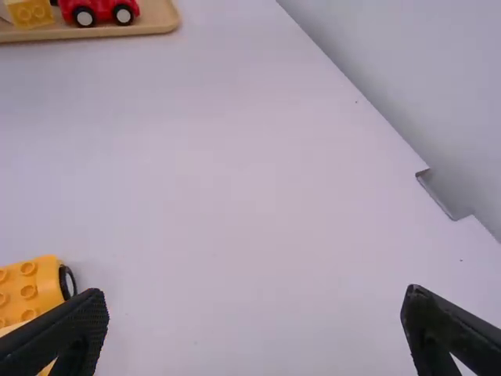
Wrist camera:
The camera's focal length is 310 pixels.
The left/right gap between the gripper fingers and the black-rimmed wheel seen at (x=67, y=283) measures 13.0 cm left.
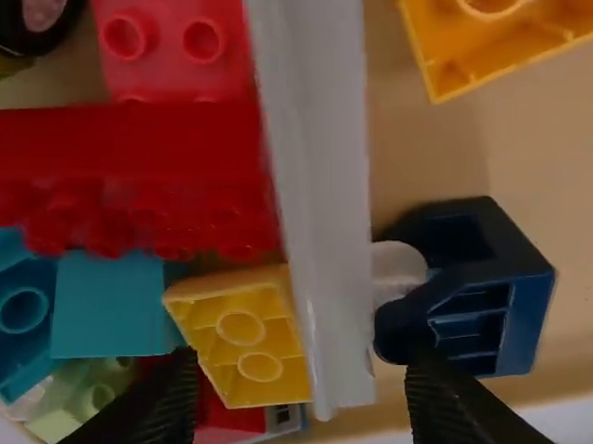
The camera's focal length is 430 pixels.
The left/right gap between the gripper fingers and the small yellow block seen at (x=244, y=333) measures 1.5 cm left.
